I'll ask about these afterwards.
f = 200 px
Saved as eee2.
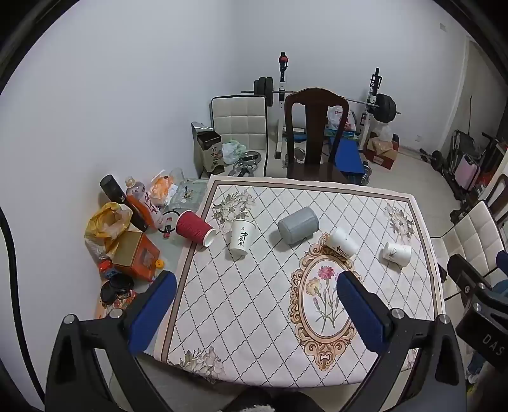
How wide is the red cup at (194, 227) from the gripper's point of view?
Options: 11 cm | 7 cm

7 cm

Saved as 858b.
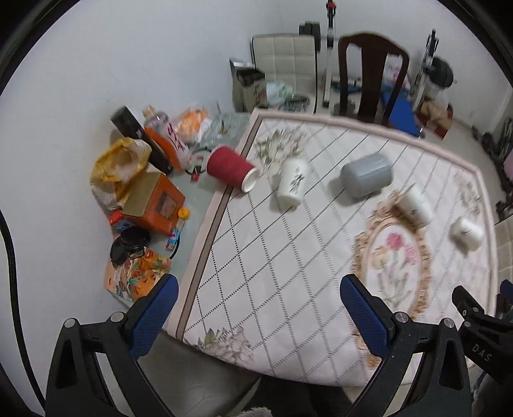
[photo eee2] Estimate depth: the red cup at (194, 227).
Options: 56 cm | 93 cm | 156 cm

56 cm

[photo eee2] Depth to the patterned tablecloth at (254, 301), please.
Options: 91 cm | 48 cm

48 cm

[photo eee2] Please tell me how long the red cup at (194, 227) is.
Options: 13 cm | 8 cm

13 cm

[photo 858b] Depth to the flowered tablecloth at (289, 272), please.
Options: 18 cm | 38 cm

38 cm

